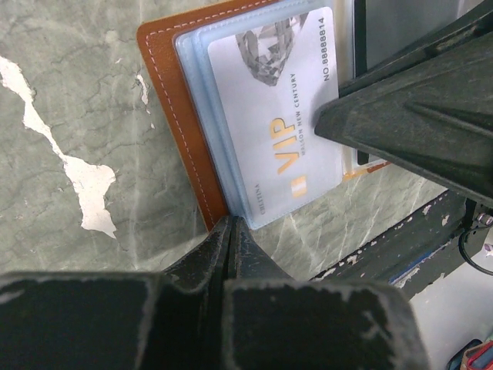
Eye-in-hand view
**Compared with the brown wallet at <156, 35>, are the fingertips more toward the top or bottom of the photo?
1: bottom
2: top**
1

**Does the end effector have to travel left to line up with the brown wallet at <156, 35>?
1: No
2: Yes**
2

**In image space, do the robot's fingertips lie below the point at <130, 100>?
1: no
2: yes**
2

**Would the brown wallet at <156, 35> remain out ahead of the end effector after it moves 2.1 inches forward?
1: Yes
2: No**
2

